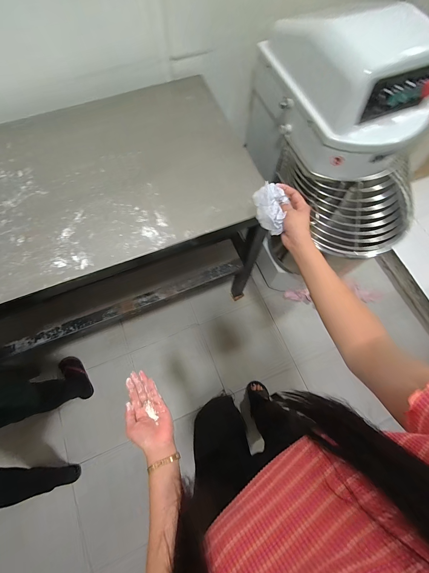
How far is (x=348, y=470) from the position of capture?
0.704ft

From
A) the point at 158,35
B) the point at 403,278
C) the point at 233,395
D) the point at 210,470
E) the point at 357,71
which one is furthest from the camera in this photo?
the point at 403,278

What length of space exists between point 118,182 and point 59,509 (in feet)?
4.31

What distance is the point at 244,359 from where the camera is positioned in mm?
1349

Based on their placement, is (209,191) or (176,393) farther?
(176,393)

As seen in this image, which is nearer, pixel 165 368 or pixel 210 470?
pixel 210 470

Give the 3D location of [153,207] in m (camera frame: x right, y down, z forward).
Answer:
(-0.168, -0.216, 0.671)

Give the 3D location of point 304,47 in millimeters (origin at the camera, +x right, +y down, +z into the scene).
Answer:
(274, -728, 747)

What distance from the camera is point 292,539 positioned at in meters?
0.20

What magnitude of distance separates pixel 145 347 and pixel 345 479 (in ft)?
3.95

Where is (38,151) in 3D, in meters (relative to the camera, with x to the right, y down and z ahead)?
(-0.535, -0.409, 0.746)

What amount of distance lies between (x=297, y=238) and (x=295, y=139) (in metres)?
0.50

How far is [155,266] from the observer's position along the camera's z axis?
3.135 ft

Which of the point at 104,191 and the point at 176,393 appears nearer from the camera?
the point at 104,191

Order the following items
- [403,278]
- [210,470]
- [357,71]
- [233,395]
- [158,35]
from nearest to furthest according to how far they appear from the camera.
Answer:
1. [357,71]
2. [210,470]
3. [158,35]
4. [233,395]
5. [403,278]

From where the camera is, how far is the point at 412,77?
61.8 centimetres

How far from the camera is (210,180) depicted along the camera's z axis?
719mm

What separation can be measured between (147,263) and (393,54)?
3.368 ft

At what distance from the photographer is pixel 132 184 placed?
70.0cm

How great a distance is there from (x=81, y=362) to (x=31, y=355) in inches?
8.88

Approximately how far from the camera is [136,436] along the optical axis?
17.18 inches

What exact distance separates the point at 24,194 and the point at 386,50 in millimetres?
1144

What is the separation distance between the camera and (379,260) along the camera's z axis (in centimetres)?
145.9
